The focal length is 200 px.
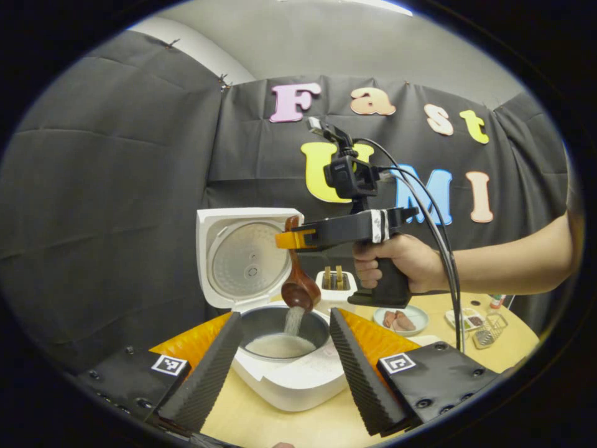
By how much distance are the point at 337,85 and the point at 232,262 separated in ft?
3.830

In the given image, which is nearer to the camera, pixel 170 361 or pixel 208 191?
pixel 170 361

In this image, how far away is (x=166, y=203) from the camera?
0.728 m

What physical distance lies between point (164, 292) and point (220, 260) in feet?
2.034

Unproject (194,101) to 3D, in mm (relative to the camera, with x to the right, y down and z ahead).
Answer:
(-541, -757, 764)

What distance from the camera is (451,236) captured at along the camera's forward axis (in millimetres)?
796

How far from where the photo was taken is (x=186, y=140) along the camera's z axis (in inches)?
30.75

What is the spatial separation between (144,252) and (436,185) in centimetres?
138.0

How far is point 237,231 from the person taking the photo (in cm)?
36.8

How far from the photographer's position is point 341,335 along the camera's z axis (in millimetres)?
105

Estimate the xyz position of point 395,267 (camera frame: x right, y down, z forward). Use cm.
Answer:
(11.8, 5.9, 21.6)

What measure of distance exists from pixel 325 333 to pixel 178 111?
1.155 metres

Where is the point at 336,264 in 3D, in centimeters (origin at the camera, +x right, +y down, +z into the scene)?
(18.1, 21.8, 91.4)

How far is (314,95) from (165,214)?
1045 millimetres

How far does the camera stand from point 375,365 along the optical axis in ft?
0.215

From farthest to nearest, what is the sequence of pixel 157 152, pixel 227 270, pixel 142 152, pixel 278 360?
pixel 157 152 > pixel 142 152 > pixel 227 270 > pixel 278 360

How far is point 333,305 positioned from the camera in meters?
0.524

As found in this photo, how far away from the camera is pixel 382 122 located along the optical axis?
2.761 ft

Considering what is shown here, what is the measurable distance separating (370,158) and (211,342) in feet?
3.209

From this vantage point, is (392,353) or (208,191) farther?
(208,191)

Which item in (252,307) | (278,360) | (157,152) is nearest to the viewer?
(278,360)

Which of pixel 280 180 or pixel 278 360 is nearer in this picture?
pixel 278 360

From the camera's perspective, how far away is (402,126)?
32.25 inches
